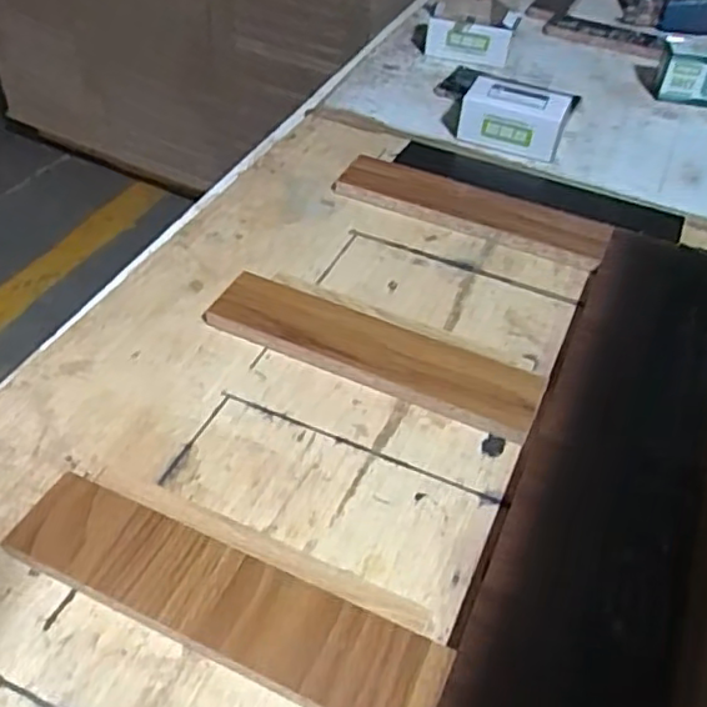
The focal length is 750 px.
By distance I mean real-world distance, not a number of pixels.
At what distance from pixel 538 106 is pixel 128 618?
0.67 meters

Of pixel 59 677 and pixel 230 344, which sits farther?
pixel 230 344

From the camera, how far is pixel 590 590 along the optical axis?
1.483 ft

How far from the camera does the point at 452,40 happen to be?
101.1 cm

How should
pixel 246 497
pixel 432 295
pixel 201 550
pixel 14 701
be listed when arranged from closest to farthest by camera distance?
pixel 14 701
pixel 201 550
pixel 246 497
pixel 432 295

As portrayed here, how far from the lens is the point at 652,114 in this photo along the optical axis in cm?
96.4

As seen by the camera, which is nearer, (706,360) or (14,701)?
(14,701)

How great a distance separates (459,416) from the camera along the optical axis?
1.849 feet

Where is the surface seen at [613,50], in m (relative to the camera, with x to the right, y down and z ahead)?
(0.375, -0.436, 1.083)

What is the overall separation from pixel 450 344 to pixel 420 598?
21.9cm

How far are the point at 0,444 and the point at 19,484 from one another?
3.8 centimetres

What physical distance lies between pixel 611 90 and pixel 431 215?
1.451ft

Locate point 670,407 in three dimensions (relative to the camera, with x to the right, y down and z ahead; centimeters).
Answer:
(23.6, 4.1, 56.2)

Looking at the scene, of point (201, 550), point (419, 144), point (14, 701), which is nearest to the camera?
point (14, 701)

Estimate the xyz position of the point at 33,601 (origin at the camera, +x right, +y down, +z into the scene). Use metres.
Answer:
(-0.190, 0.147, 0.446)

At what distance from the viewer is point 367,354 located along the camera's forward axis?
591 millimetres

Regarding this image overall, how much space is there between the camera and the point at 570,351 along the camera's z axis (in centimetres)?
61.5

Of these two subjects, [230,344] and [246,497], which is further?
[230,344]

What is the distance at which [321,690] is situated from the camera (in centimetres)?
40.5

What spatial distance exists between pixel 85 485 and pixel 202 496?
0.07 meters

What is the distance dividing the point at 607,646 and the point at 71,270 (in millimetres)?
1884

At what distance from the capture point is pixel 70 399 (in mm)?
561

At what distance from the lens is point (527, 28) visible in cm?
115.3
